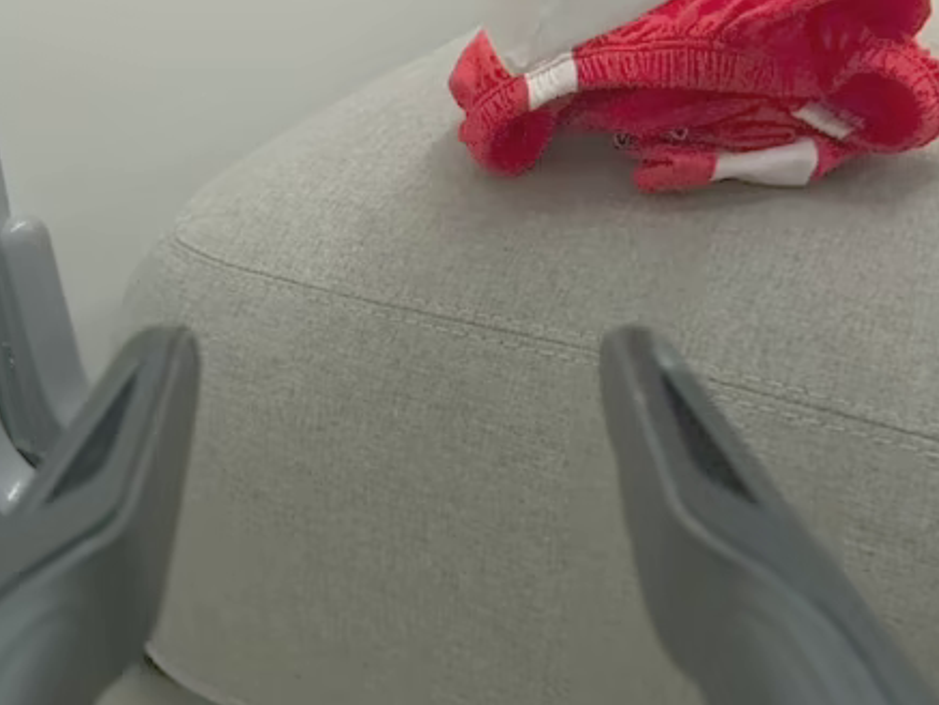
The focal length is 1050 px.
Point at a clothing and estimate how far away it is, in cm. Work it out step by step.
Location: (770, 80)
Edges: (478, 161), (929, 7)
Span in the image = √((929 - 478)² + (161 - 7)²) = 477 px
Actual span ≈ 17.5 cm
Distance = focal length × actual span / span in the image = 1050 × 17.5 / 477 = 38.5 cm
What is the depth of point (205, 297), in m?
0.439
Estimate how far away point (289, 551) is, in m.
0.427
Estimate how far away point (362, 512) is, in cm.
40.0
